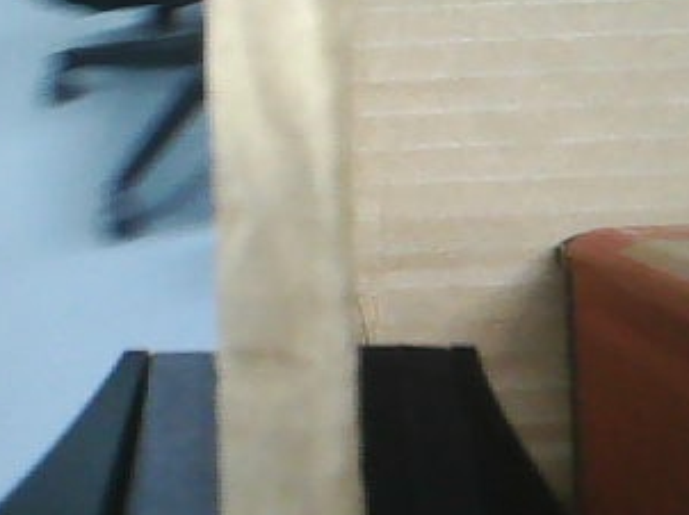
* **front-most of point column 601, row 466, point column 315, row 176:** Point column 315, row 176.
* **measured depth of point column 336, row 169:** 8.3 cm.
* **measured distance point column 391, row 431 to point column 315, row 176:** 2.5 cm.
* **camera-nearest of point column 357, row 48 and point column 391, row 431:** Point column 391, row 431.
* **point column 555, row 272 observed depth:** 26.5 cm.
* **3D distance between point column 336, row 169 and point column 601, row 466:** 18.6 cm.
